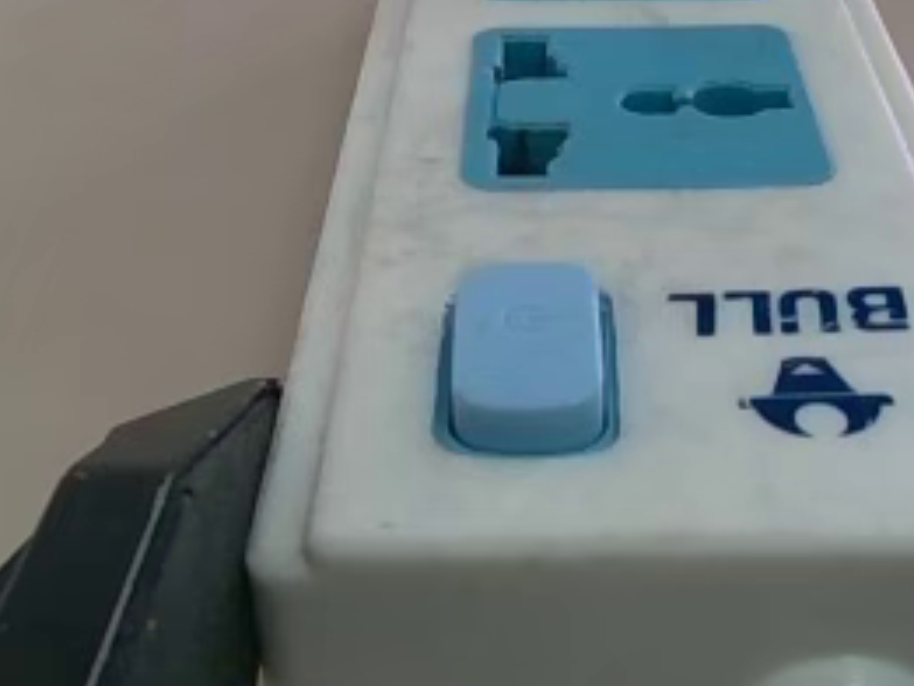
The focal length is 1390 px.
[request] Could you tell me the width of the blue switch?
[reply] 0.5 inches
[request] What's the distance from my viewpoint to the blue switch?
A: 16.0 inches
B: 7.7 inches
C: 1.8 inches
D: 3.7 inches
[reply] D
[request] Estimate depth: the power strip near 681,470.
A: 2.2 inches
B: 3.6 inches
[reply] B
